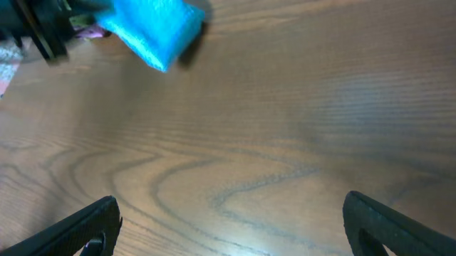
[request] Along the gripper's pointing direction, how far is the fingertip plane from the cloth near <155, 25>?
[reply] ~27.2 cm
[request] need to line up on the cloth near <155, 25>, how much each way
[reply] 9.8 cm left; 6.7 cm up
